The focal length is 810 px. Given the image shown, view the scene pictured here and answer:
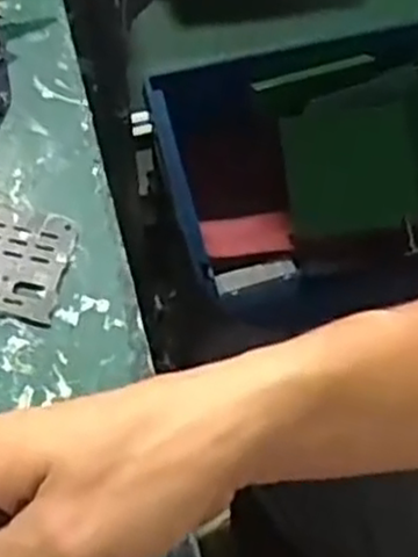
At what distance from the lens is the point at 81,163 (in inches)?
16.28

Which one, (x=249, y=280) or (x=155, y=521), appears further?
(x=249, y=280)

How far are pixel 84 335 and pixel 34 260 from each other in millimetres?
45

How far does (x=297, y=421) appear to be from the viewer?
275 millimetres

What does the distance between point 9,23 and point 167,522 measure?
1.042ft

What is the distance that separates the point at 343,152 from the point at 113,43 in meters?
0.500

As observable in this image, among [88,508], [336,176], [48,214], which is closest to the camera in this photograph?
[88,508]

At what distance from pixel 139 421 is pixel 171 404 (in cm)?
1.3

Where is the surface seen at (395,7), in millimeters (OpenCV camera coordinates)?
(350, -512, 1519)

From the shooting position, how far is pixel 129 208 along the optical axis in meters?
1.234

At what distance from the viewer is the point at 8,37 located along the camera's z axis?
0.448 metres

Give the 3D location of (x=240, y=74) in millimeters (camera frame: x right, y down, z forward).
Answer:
(41, -268, 1051)

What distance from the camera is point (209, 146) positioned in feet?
3.525

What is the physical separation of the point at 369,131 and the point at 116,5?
537 millimetres

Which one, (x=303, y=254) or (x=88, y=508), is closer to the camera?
(x=88, y=508)

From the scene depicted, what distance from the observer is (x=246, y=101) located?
106.6cm

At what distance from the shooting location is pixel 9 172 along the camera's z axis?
409 millimetres

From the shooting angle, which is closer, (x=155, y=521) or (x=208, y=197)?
(x=155, y=521)

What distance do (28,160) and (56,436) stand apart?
0.203m

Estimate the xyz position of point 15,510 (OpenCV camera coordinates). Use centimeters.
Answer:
(-6.0, 7.2, 25.2)

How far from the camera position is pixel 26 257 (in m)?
0.384

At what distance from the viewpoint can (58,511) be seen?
0.779ft

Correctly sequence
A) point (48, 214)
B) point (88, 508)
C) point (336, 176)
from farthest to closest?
point (336, 176) > point (48, 214) > point (88, 508)
